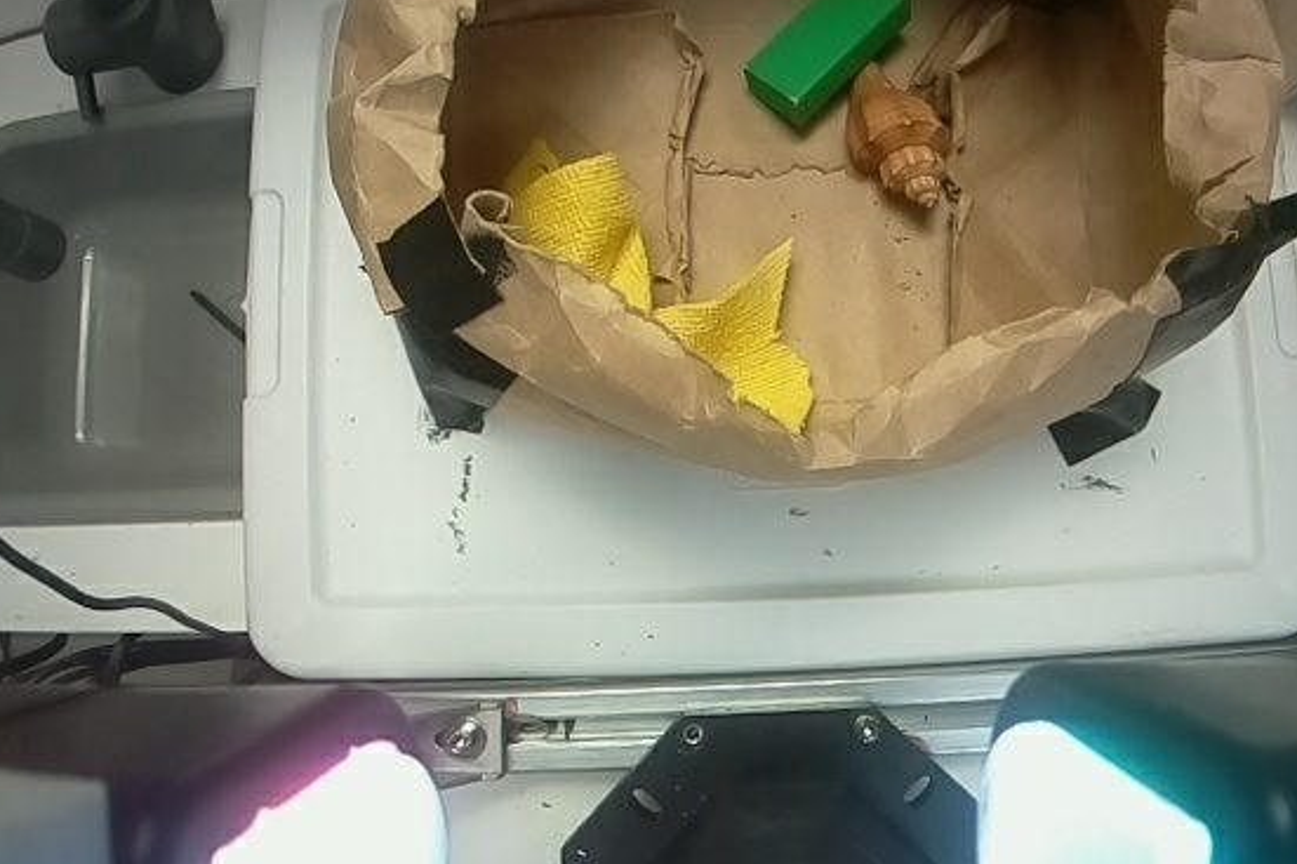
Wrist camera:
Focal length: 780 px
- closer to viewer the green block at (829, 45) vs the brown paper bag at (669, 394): the brown paper bag
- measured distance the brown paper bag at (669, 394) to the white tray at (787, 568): 13.4cm
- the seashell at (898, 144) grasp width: 3.2cm
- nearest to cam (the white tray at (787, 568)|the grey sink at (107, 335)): the white tray
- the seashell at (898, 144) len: 4.5cm
